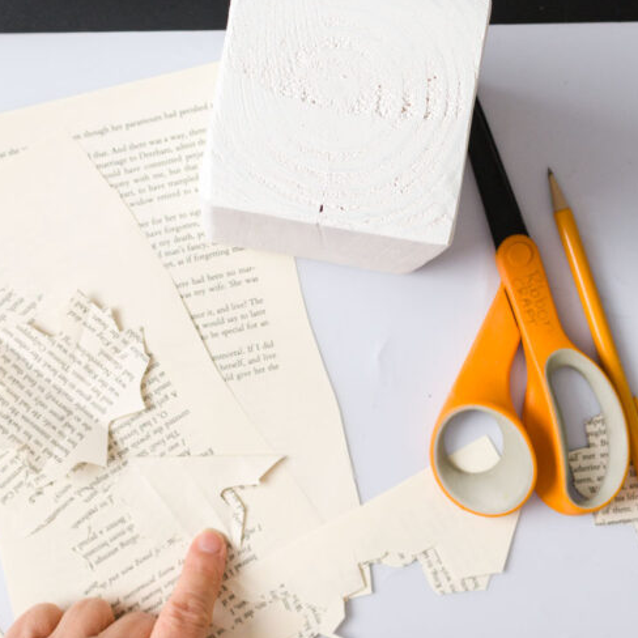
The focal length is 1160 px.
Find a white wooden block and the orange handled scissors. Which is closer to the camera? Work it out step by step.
White wooden block: at (343, 114), depth ≈ 40.2 cm
Orange handled scissors: at (543, 364), depth ≈ 46.8 cm
Comparison: 40.2 < 46.8
Closer: white wooden block
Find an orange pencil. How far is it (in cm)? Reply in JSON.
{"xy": [609, 352], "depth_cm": 47.9}
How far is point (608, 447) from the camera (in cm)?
47.9
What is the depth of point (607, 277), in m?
0.486
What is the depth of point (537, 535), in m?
0.484
